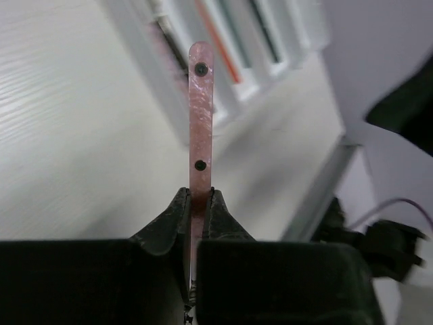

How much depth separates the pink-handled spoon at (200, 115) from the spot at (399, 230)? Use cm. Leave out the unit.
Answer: 28
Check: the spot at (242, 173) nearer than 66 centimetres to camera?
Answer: Yep.
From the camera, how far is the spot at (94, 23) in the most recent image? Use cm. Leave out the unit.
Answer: 24
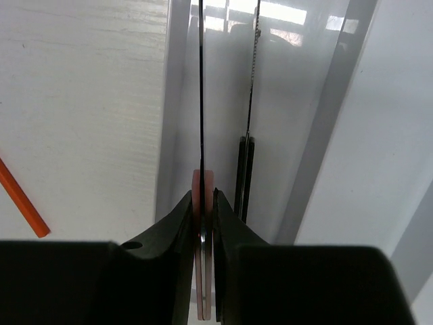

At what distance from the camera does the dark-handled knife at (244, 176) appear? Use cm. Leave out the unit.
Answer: 16
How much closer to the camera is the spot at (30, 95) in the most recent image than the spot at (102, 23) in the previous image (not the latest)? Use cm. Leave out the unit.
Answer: 9
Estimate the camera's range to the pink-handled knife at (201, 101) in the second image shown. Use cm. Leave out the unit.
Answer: 15
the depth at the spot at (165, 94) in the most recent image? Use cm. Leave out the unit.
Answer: 15
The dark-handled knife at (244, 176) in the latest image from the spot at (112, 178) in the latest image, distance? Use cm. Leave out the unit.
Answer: 9
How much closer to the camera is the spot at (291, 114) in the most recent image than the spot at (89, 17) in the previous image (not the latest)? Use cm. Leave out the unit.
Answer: 9
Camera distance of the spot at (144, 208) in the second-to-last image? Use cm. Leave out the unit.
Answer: 27
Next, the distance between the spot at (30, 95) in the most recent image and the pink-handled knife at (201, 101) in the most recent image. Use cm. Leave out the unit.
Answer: 10
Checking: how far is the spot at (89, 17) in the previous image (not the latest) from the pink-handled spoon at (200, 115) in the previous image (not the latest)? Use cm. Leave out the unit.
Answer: 19
